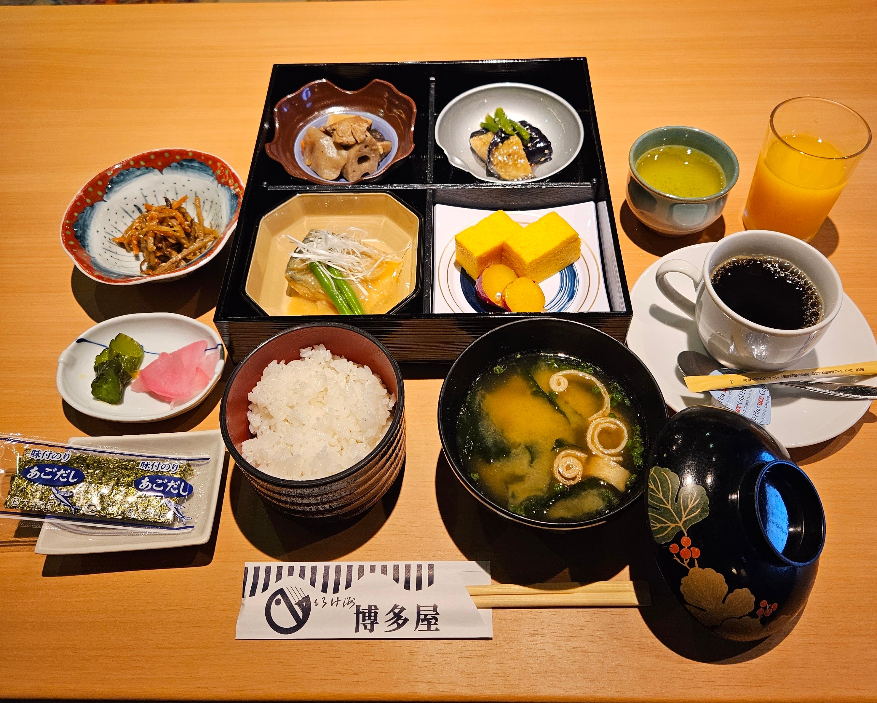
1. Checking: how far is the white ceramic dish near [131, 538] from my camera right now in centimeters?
35.0 centimetres.
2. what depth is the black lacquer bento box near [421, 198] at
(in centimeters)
46.0 centimetres.
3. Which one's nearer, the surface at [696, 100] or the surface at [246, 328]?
The surface at [246, 328].
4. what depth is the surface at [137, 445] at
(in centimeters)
37.6 centimetres.
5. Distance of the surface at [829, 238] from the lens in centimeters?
46.0 centimetres.
